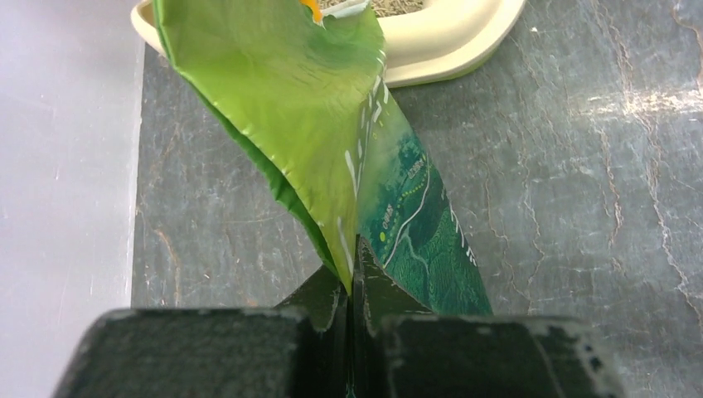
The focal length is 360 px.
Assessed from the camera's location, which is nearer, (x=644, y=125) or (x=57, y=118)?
(x=644, y=125)

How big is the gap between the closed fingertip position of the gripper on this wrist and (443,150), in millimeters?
215

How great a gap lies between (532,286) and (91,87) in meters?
0.643

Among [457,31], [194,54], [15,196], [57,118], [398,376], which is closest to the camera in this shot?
[398,376]

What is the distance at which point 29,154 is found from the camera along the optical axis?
0.475m

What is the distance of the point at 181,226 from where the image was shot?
1.699 ft

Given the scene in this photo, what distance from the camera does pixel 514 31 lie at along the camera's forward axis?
311 millimetres

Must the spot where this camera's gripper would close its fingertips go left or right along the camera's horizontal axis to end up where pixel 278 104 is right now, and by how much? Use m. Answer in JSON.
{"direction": "left", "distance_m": 0.018}

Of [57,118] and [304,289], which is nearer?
[304,289]

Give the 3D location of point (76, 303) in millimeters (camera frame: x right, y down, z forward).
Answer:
(-414, 154, 523)

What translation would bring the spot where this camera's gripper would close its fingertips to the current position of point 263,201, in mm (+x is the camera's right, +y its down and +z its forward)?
(-115, -16, 295)

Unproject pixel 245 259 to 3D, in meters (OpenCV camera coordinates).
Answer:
(-0.141, 0.076, 0.454)

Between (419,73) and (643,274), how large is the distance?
0.222 metres

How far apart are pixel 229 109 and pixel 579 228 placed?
0.292 metres

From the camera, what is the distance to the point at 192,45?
0.080 metres

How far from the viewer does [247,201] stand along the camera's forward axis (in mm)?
457

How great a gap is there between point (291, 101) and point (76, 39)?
61.4cm

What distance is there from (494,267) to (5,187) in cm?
59.3

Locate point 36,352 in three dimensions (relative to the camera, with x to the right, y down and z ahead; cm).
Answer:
(-43.8, 20.9, 48.5)

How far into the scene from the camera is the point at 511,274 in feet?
1.000

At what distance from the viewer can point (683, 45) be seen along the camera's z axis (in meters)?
0.256

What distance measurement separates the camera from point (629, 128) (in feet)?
0.881

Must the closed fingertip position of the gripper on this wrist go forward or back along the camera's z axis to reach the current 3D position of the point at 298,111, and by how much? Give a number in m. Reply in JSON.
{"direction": "back", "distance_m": 0.056}

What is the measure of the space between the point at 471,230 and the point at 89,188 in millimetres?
552

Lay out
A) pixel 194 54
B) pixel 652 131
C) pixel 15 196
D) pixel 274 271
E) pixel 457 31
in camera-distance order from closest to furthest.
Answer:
1. pixel 194 54
2. pixel 457 31
3. pixel 652 131
4. pixel 274 271
5. pixel 15 196

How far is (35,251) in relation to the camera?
1.578 feet

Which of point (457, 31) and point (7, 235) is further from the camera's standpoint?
point (7, 235)
